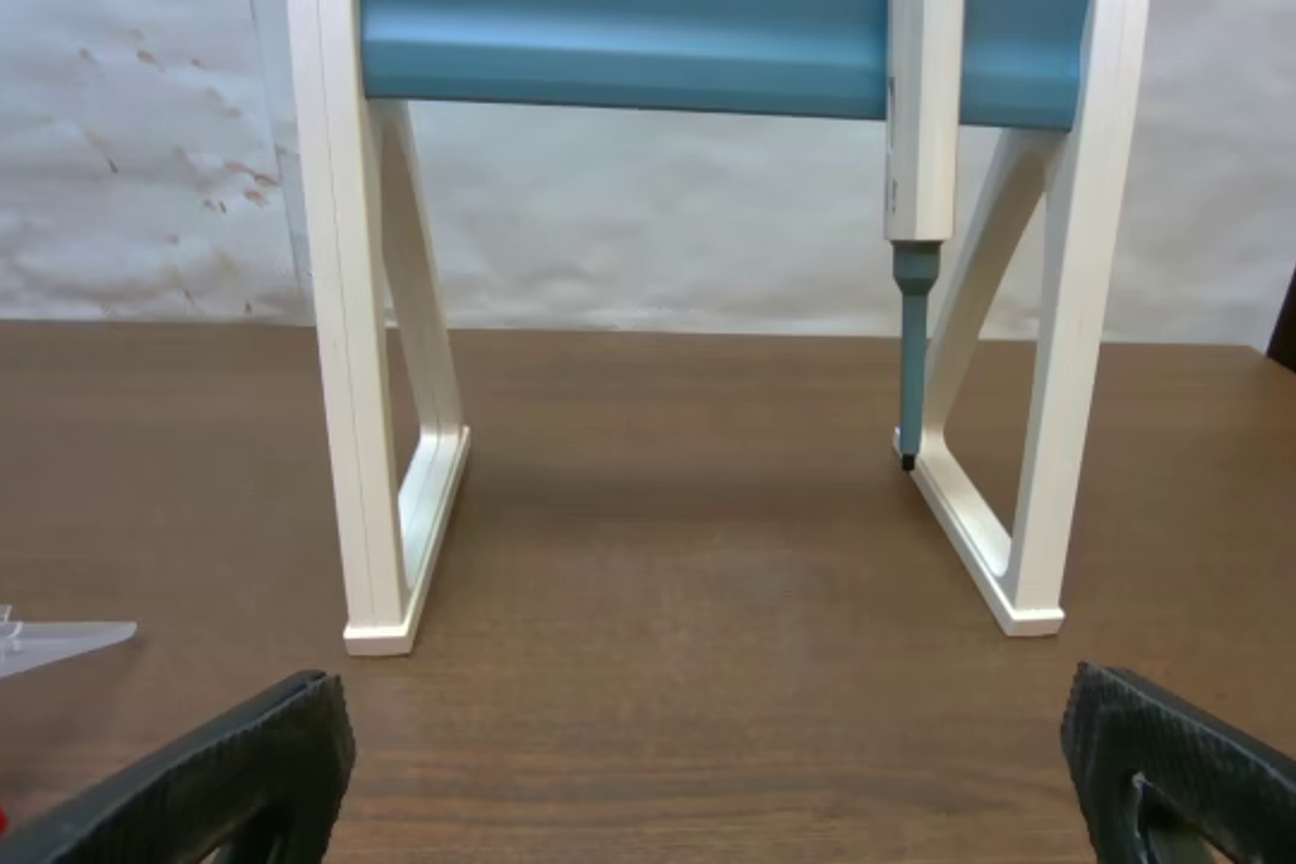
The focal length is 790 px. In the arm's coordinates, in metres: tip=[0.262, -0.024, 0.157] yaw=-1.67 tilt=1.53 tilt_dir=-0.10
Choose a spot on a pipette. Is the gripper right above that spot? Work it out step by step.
Pipette: at (913, 145)
Spot straight below the gripper: below the picture
Gap right in the picture ≈ 0.065 m
Gap up in the picture ≈ 0.218 m
Picture right, in the arm's axes = (cos(yaw), sin(yaw)) = (cos(-1.67), sin(-1.67)) = (-0.099, -0.995)
Picture up, in the arm's axes = (-sin(yaw), cos(yaw)) = (0.995, -0.099)
Move = gap right * picture right + gap up * picture up = 0.065 * (-0.099, -0.995) + 0.218 * (0.995, -0.099) = (0.210, -0.086) m
New position = tip + move = (0.262, -0.024) + (0.210, -0.086) = (0.472, -0.110) m
Distance to move = sqrt(0.210^2 + (-0.086)^2) = 0.227 m
Lined up (within 0.02 m)? 0.227 >= 0.02, so no
